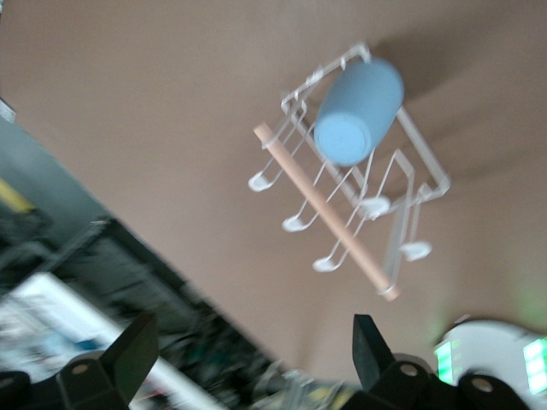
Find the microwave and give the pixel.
not visible
